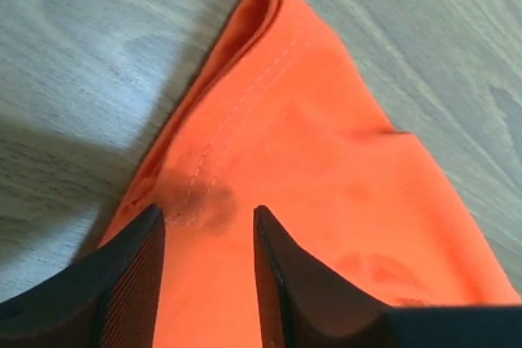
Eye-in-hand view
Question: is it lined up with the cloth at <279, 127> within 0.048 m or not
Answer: yep

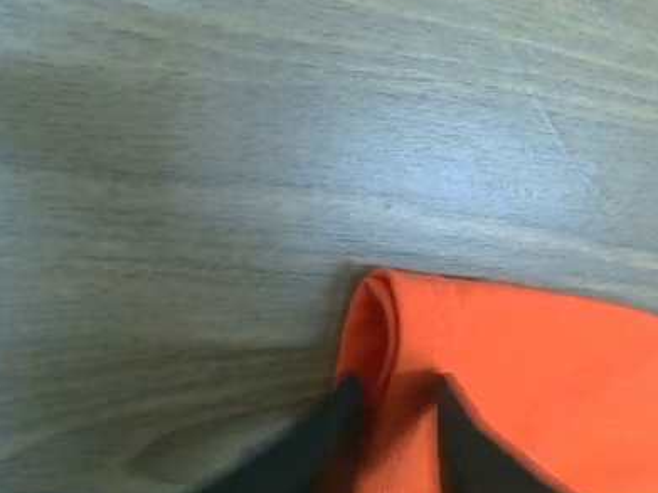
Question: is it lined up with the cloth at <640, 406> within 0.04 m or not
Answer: nope

